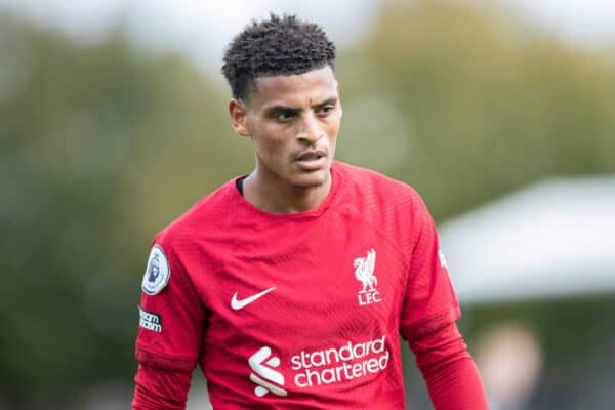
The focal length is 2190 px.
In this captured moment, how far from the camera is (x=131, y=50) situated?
5247 centimetres

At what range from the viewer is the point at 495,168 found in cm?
5487

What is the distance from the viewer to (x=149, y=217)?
50.2m

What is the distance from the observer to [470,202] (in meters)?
53.4

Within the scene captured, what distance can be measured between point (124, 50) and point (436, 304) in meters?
43.5

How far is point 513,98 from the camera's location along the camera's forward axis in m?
57.7

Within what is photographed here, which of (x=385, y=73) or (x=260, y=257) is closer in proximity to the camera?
(x=260, y=257)

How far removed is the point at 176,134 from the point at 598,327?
20.5m

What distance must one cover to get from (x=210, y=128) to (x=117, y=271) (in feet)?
17.5

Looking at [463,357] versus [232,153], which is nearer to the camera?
[463,357]

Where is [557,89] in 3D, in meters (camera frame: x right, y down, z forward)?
(6.69, -3.09, 58.78)

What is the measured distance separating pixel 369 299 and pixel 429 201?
144 feet

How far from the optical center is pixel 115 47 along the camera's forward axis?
52.0 meters

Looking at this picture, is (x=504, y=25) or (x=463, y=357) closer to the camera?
(x=463, y=357)

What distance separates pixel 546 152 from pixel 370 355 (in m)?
46.9

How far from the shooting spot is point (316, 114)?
28.7ft

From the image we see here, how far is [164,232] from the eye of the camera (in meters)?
9.23

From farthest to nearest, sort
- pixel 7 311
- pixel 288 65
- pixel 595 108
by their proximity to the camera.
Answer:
1. pixel 595 108
2. pixel 7 311
3. pixel 288 65

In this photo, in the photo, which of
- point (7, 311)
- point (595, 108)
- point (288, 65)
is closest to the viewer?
point (288, 65)

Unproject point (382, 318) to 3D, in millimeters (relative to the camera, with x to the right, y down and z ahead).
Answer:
(309, 464, 8984)

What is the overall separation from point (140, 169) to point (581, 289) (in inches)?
1079

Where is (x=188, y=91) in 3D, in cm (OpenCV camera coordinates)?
(-292, -277, 5359)

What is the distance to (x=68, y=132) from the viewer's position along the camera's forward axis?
51062mm
